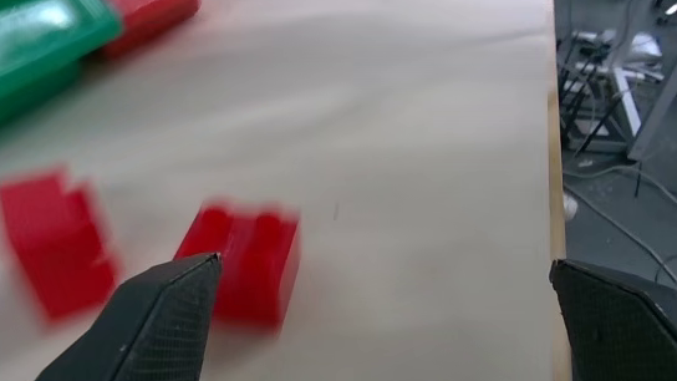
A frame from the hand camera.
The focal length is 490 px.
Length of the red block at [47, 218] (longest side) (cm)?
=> 4 centimeters
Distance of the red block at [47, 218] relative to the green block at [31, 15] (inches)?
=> 5 inches
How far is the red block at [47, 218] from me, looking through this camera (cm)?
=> 13 centimeters
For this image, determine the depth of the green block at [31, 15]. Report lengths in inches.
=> 8 inches
